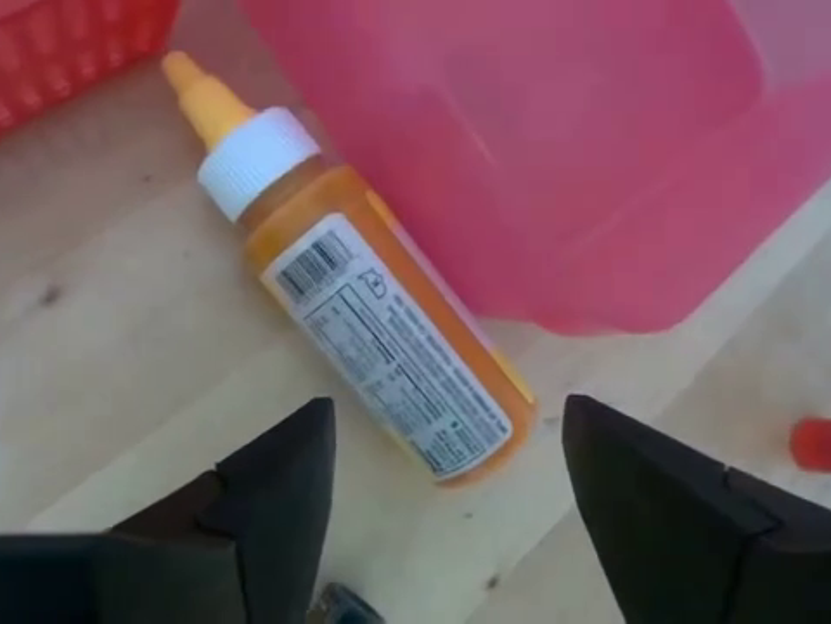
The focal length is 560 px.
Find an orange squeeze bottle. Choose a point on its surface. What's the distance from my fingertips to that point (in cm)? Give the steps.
Where the fingertips would meet: pixel (446, 415), depth: about 11.0 cm
Orange squeeze bottle: pixel (355, 312), depth: about 12.4 cm
Forward = object depth - fingertip depth = 12.4 - 11.0 = 1.4 cm
Right of the fingertips: about -1.9 cm
Down from the fingertips: about -2.0 cm
Distance = sqrt(forward^2 + right^2 + down^2) = sqrt(1.4^2 + (-1.9)^2 + (-2.0)^2) = 3.1 cm
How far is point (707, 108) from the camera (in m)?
0.203
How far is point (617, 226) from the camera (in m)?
0.185
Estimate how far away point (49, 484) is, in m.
0.128
